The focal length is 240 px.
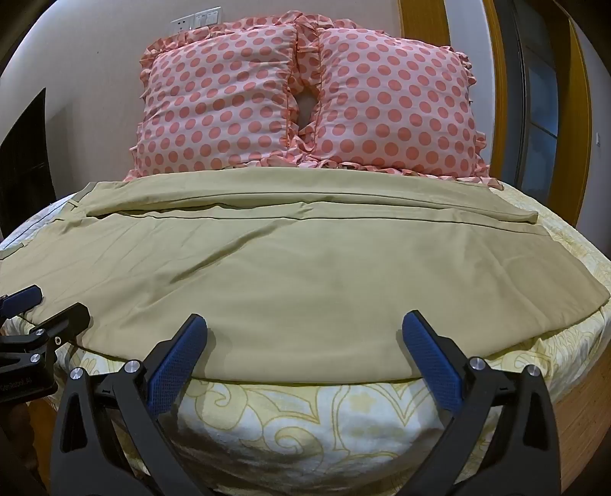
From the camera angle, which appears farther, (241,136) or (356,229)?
(241,136)

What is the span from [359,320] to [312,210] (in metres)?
0.143

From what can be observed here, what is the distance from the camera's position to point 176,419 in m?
0.066

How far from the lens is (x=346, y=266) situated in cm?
15.1

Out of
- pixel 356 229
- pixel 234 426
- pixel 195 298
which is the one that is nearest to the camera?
pixel 234 426

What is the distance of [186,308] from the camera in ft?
0.385

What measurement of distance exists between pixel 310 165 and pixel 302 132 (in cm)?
14.4

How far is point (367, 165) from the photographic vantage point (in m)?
0.435

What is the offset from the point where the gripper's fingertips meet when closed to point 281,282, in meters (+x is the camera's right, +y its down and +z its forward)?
(-0.015, -0.017, 0.010)

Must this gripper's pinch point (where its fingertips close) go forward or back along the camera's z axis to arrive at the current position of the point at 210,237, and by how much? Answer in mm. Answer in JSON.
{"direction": "forward", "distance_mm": 56}

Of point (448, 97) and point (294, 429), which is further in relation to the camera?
point (448, 97)

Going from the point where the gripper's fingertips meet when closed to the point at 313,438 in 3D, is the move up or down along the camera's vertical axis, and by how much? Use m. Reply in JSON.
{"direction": "down", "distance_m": 0.032}

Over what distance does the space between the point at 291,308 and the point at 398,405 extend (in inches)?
2.81

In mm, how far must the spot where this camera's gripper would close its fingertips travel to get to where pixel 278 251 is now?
57

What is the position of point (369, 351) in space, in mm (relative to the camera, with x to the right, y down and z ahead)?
(28, 45, 93)

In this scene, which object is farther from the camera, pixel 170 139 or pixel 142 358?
pixel 170 139

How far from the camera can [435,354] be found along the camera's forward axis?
7.1 cm

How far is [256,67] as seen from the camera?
405 millimetres

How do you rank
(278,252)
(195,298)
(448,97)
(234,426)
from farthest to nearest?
(448,97) → (278,252) → (195,298) → (234,426)

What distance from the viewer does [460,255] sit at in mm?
149

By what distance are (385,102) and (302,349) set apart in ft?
1.500

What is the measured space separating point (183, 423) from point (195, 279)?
9.3 cm

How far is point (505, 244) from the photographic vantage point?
17.1cm

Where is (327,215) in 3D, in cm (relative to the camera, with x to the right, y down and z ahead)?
(2.2, -3.1, 22.1)

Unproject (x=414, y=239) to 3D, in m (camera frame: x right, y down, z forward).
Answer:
(0.089, -0.008, 0.176)

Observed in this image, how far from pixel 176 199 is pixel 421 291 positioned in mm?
271

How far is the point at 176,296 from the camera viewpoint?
0.410 feet
